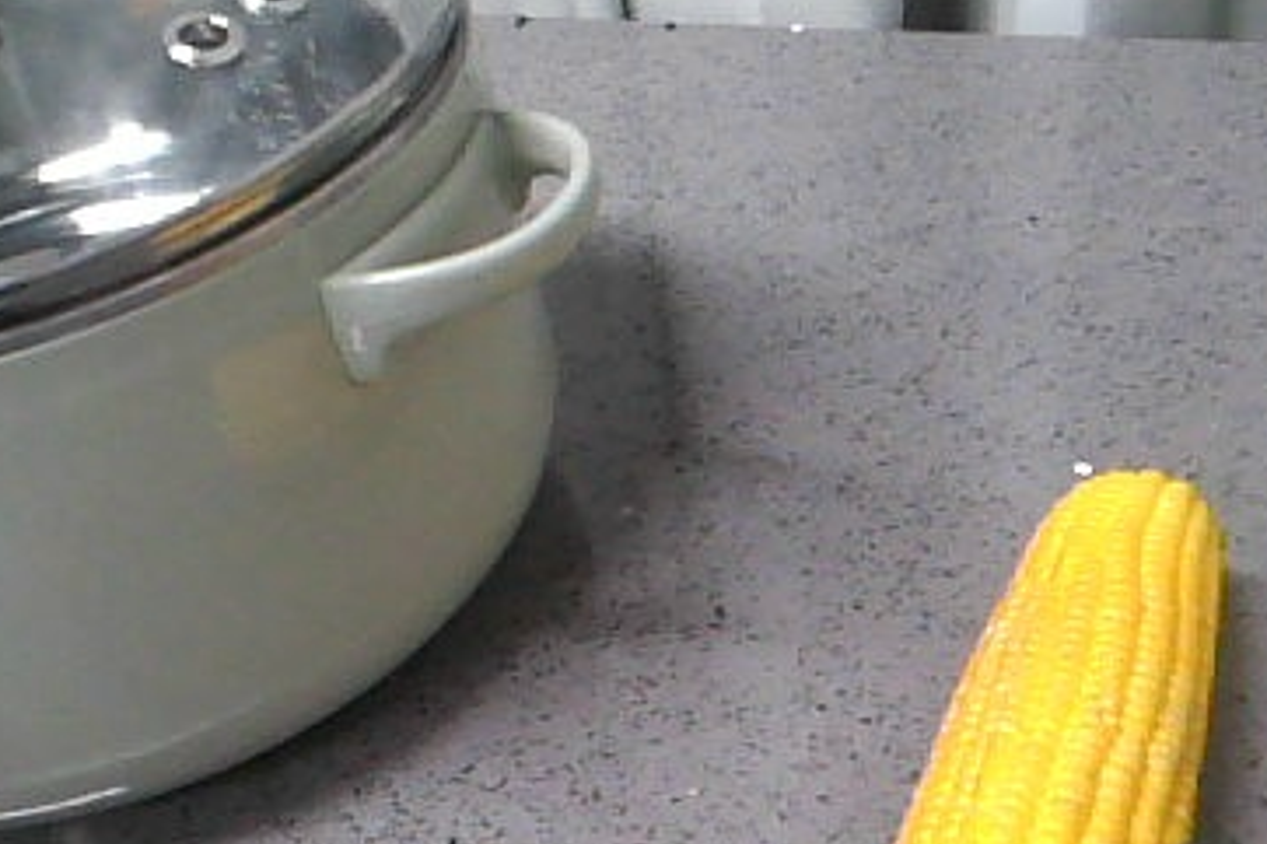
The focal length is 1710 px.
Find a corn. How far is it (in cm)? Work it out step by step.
Pixel: (1048, 824)
Opposite edges: (930, 770), (1190, 827)
Size in pixels = sqrt((1190 - 930)**2 + (827 - 770)**2) = 266 px
Physical size ~ 4.9 cm
Depth = focal length * physical size / size in pixels = 1710 * 4.9 / 266 = 31.5 cm
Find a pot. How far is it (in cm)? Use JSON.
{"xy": [43, 351], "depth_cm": 30.6}
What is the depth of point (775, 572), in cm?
43.2
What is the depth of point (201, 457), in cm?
33.1
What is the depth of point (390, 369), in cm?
35.0
